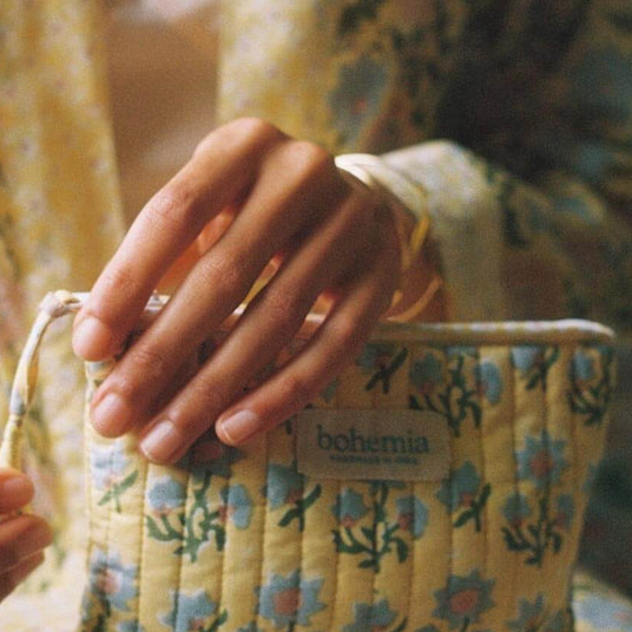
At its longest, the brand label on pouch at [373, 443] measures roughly 5 cm.
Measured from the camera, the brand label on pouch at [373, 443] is 58 cm away.
